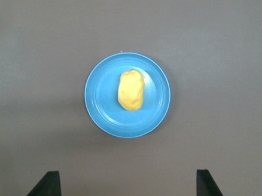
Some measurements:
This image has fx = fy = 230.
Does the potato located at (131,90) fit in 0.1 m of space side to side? yes
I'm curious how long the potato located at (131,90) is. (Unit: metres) 0.090
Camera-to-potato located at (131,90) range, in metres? 0.501
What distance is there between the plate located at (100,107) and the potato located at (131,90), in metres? 0.098
